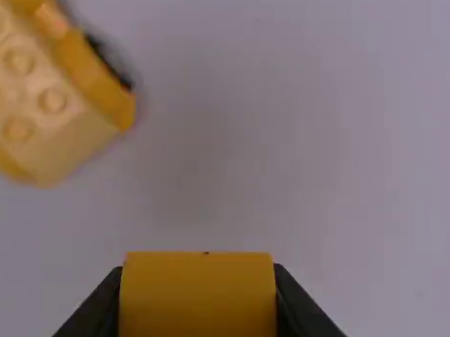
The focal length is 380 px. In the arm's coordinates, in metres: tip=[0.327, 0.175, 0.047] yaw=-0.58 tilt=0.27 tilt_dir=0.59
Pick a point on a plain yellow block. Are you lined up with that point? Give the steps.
Plain yellow block: pixel (198, 319)
Spot straight below the gripper: (201, 287)
Offset right in the image ≈ -0.002 m
Offset up in the image ≈ 0.003 m
Image right, in the arm's axes = (cos(yaw), sin(yaw)) = (cos(-0.58), sin(-0.58)) = (0.836, -0.548)
Image up, in the arm's axes = (-sin(yaw), cos(yaw)) = (0.548, 0.836)
Move = offset right × image right + offset up × image up = -0.002 × (0.836, -0.548) + 0.003 × (0.548, 0.836) = (0.000, 0.004) m
Target = tip + move = (0.327, 0.175) + (0.000, 0.004) = (0.327, 0.179) m
Length of the move = √(0.000² + 0.004²) = 0.004 m
Lined up (within 0.02 m)? 0.004 < 0.02, so yes
